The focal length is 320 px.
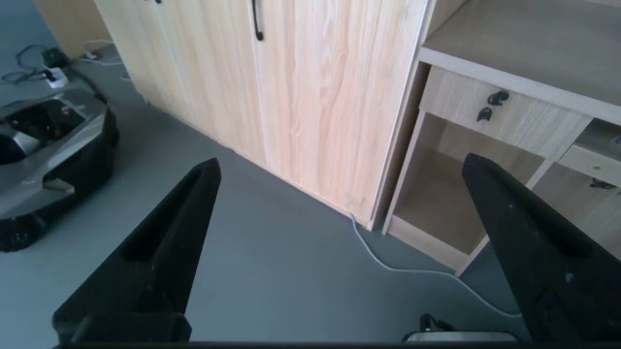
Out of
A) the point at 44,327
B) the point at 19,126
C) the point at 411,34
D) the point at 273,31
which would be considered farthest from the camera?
the point at 19,126

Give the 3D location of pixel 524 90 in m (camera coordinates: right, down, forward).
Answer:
(0.387, -0.166, 0.578)

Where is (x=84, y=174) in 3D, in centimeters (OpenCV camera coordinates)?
(-80.4, -2.8, 112.8)

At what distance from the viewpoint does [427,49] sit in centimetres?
63.0

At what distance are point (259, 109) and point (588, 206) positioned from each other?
3.721ft

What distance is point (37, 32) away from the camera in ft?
6.07

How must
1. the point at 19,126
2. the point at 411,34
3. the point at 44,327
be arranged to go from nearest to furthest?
the point at 411,34, the point at 44,327, the point at 19,126

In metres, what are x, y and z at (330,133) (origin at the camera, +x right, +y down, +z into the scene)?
(0.055, -0.139, 0.922)

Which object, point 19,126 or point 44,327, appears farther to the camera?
point 19,126

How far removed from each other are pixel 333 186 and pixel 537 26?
2.193ft

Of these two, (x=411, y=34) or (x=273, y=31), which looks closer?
(x=411, y=34)

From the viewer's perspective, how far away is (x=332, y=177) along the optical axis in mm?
1045

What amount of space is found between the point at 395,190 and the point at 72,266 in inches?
42.81

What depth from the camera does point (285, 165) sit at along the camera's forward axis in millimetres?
1149

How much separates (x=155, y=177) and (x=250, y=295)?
24.86 inches

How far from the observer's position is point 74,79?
164.6cm

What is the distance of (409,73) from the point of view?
680 millimetres

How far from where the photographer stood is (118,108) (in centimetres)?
152.4

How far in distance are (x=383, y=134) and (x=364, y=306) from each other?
0.55 m

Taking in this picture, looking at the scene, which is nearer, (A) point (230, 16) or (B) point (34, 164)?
(A) point (230, 16)

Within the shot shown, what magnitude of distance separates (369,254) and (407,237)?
144 mm

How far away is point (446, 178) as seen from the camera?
3.772ft

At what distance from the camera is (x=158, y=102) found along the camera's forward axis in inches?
55.46
